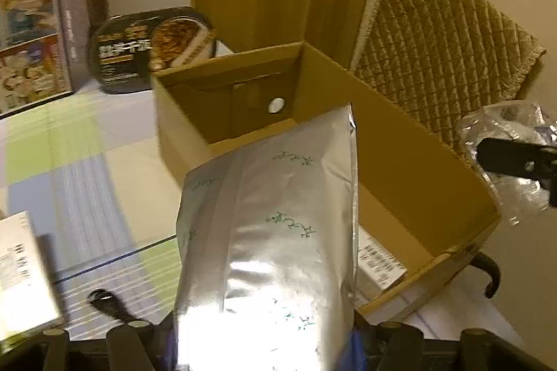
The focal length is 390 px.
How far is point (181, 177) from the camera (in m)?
0.440
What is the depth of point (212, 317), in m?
0.110
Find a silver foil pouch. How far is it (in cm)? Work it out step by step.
Position in the image: (269, 213)
Endpoints: (181, 257), (355, 260)
Size in the image = √((355 − 181)² + (260 − 257)²) = 174 px
Physical size ≈ 5.5 cm
Depth = focal length × physical size / size in the image = 390 × 5.5 / 174 = 12.3 cm
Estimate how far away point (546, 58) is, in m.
0.597
